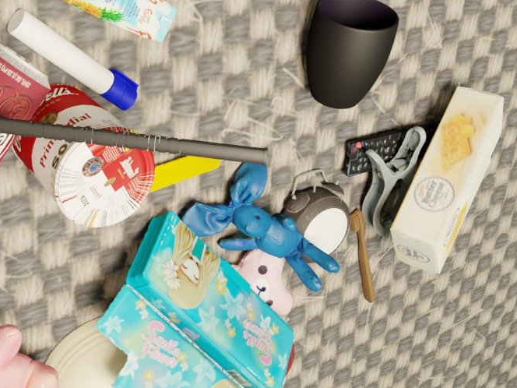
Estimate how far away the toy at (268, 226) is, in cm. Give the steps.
Edges: (231, 183), (320, 291)
True span across the line of sight ≈ 15.3 cm
Span in pixels = √((320 − 231)² + (291 − 183)²) = 140 px
Focal length ≈ 710 px
Depth = focal length × true span / span in pixels = 710 × 15.3 / 140 = 77.6 cm
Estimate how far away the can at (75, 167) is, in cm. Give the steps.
Edges: (36, 110), (138, 209)
True span across the line of sight ≈ 12.1 cm
Span in pixels = √((138 − 36)² + (209 − 110)²) = 142 px
Depth = focal length × true span / span in pixels = 710 × 12.1 / 142 = 60.5 cm
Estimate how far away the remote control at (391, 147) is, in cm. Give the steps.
Edges: (343, 160), (432, 136)
True span across the line of sight ≈ 11.3 cm
Span in pixels = √((432 − 343)² + (160 − 136)²) = 92 px
Depth = focal length × true span / span in pixels = 710 × 11.3 / 92 = 87.2 cm
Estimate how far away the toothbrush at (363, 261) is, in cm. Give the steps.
Edges: (354, 209), (373, 302)
True span across the line of sight ≈ 12.7 cm
Span in pixels = √((373 − 354)² + (302 − 209)²) = 95 px
Depth = focal length × true span / span in pixels = 710 × 12.7 / 95 = 94.9 cm
